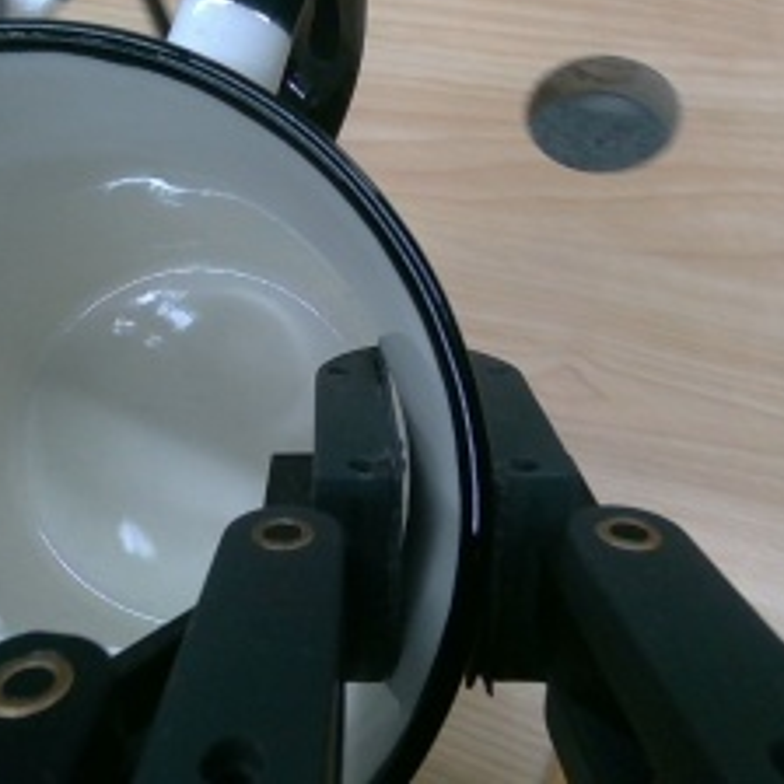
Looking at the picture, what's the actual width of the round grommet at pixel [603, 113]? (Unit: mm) about 49 millimeters
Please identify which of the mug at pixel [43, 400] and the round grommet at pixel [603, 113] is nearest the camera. the mug
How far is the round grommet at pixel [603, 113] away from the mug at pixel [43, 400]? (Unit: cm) about 20.5 centimeters
